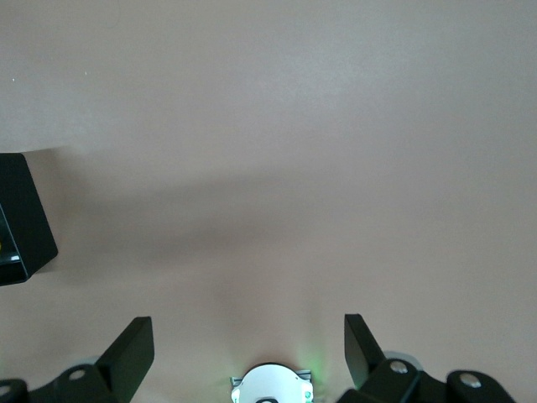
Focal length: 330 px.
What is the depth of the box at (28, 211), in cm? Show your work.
Actual span ≈ 21.5 cm
Edge pixels: (28, 168), (28, 278)
Span in pixels = 278 - 168 = 110 px
Distance from the camera = focal length × actual span / span in pixels = 330 × 21.5 / 110 = 64.5 cm
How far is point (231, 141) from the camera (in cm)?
62.3
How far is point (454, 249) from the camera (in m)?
0.661
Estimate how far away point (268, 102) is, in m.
0.603
